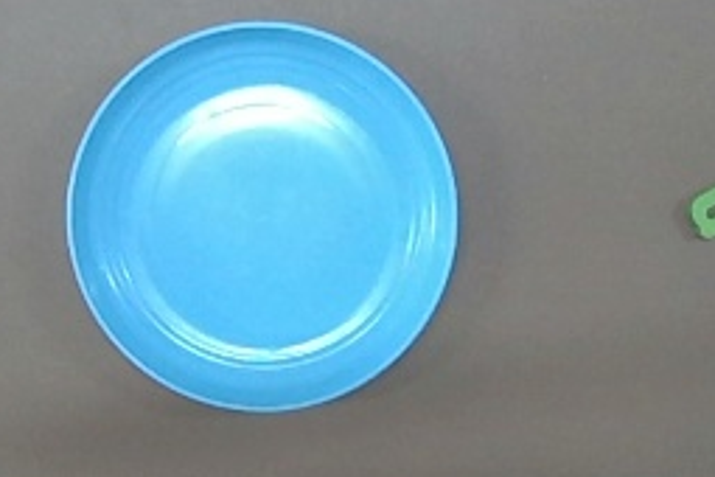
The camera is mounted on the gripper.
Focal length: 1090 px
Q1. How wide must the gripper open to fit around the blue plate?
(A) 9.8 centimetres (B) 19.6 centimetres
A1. B

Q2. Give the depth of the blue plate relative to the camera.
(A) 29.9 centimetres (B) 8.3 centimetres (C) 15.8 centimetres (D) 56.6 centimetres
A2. D

